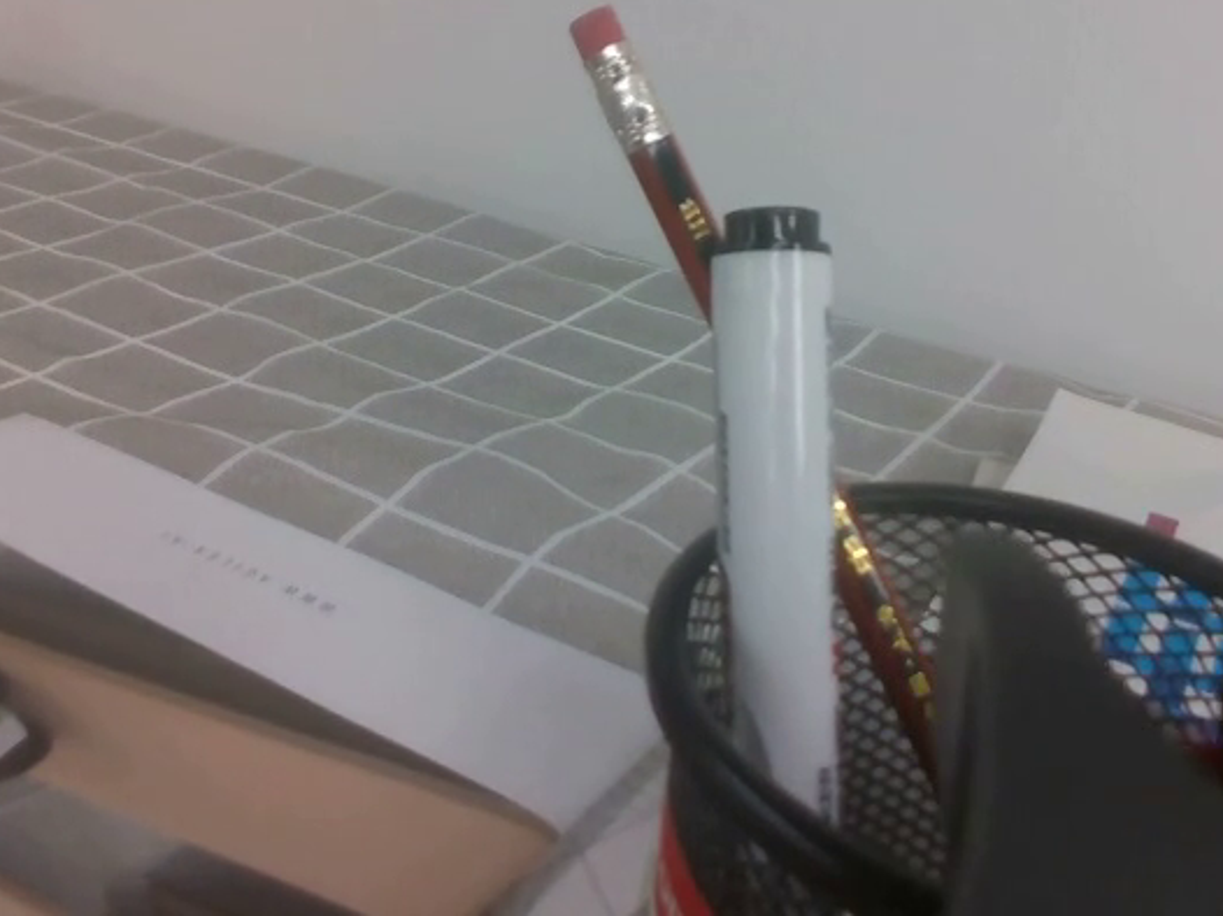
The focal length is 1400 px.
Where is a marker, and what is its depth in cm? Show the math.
Pixel: (773, 498)
Endpoints: (722, 514), (831, 513)
Size in the image = √((831 - 722)² + (514 - 513)²) = 109 px
Actual size ≈ 1.3 cm
Depth = focal length · actual size / size in the image = 1400 · 1.3 / 109 = 16.7 cm
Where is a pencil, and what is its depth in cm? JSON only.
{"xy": [645, 129], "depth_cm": 19.0}
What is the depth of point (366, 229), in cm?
60.3
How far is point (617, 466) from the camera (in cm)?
41.7
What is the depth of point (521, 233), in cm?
61.1
